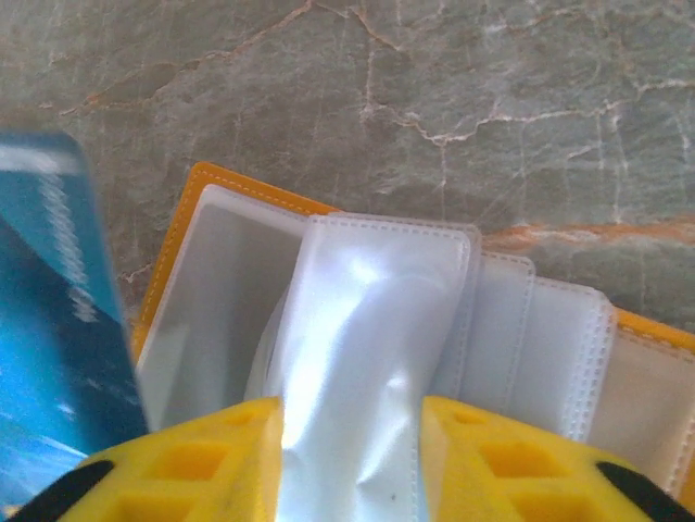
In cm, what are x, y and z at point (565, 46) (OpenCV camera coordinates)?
(5.1, -5.1, 10.1)

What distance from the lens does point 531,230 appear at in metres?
0.097

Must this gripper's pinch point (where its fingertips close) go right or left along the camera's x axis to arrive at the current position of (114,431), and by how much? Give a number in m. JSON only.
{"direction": "left", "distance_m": 0.046}

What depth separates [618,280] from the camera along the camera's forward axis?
87mm

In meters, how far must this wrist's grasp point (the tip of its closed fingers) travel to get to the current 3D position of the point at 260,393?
0.032

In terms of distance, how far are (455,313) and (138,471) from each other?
6.2cm

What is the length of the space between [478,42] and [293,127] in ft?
0.196

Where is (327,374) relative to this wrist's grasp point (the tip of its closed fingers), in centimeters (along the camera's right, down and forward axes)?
(-0.6, -1.0, 0.0)

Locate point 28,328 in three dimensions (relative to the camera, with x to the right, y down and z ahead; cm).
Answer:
(-5.5, 1.2, 7.1)

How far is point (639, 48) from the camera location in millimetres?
94

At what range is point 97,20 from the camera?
0.693 ft

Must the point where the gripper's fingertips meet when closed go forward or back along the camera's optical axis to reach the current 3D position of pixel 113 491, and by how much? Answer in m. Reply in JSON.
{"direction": "back", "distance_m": 0.036}

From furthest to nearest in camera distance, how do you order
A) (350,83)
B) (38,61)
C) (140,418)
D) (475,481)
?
(38,61) → (350,83) → (140,418) → (475,481)

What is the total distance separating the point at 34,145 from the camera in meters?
0.060

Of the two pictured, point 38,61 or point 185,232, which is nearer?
point 185,232

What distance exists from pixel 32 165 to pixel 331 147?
81 millimetres

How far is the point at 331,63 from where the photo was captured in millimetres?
134

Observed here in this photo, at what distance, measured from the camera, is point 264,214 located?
0.129 m

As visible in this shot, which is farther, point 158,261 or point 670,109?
point 158,261

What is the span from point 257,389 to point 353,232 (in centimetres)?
5.3

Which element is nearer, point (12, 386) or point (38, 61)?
point (12, 386)

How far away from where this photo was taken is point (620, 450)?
0.082m

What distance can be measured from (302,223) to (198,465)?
0.228 ft

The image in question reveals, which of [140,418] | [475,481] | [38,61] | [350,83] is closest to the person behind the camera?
[475,481]

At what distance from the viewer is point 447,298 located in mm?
87

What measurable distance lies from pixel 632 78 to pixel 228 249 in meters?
0.113

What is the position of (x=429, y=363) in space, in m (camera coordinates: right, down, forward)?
(0.016, 0.022, 0.089)
